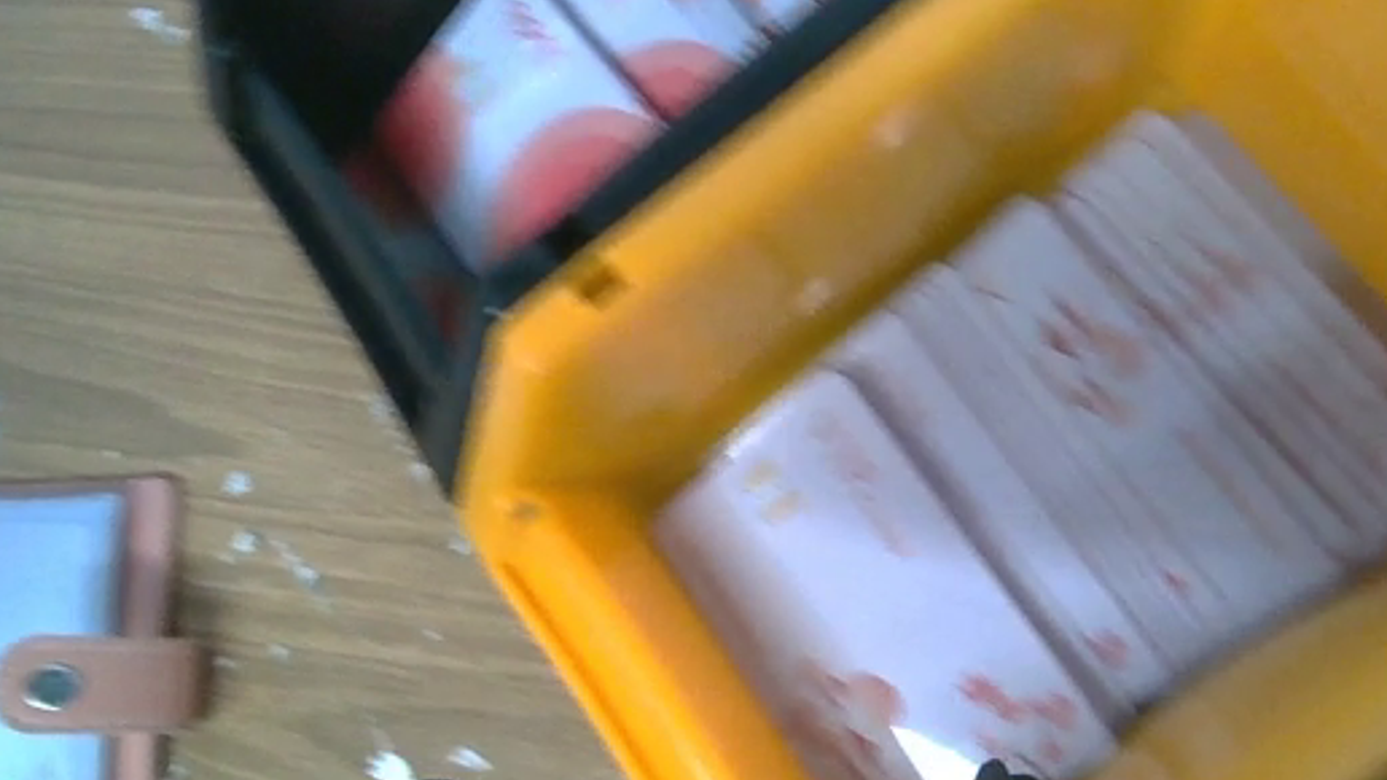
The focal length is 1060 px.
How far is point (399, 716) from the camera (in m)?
0.243
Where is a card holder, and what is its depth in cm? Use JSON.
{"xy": [28, 684], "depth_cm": 22.8}
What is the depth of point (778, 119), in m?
0.154
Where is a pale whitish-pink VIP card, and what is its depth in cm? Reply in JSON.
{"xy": [883, 356], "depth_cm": 20.6}
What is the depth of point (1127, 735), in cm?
18.6
